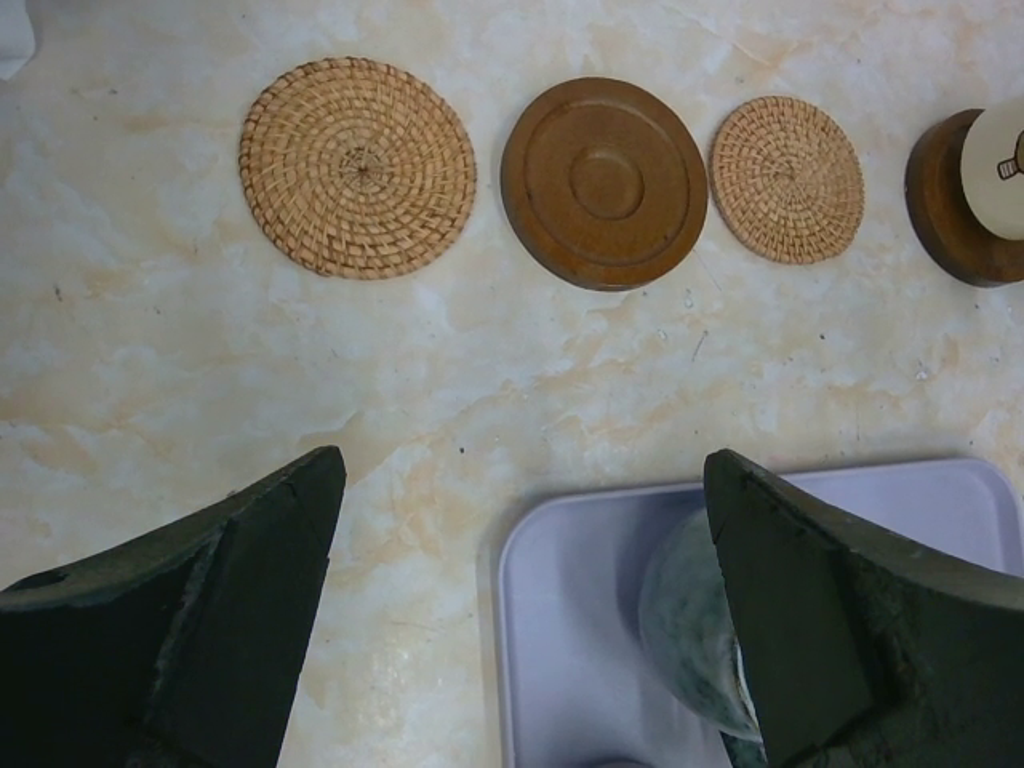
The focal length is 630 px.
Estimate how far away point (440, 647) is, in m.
0.280
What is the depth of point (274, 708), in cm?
11.1
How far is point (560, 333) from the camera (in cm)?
30.9
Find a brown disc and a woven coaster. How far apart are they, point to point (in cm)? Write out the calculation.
Brown disc: pixel (602, 167), depth ≈ 31.5 cm
Woven coaster: pixel (357, 167), depth ≈ 28.7 cm
Gap across the image ≈ 11.7 cm
Depth gap = 31.5 - 28.7 = 2.8 cm
Straight-line distance = sqrt(gap across the image^2 + depth gap^2) = sqrt(11.7^2 + 2.8^2) = 12.0 cm
